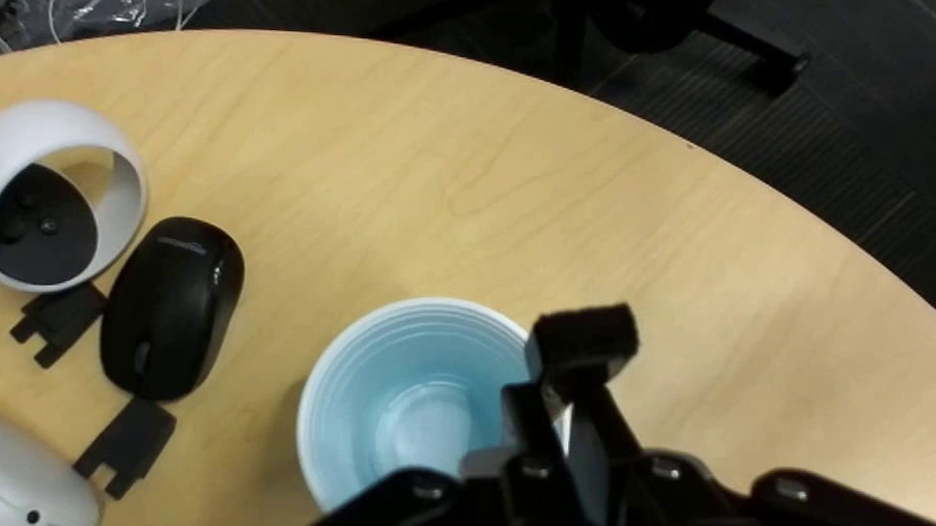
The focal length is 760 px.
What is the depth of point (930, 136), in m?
1.158
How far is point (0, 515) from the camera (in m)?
0.309
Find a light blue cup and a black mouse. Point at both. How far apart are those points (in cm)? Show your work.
Light blue cup: pixel (412, 374), depth ≈ 36.1 cm
Black mouse: pixel (176, 289), depth ≈ 37.7 cm
Gap in the image plane ≈ 12.4 cm
Depth gap = 37.7 - 36.1 = 1.6 cm
Straight-line distance = √(gap in the image plane² + depth gap²) = √(12.4² + 1.6²) = 12.5 cm
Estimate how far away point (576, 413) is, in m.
0.160
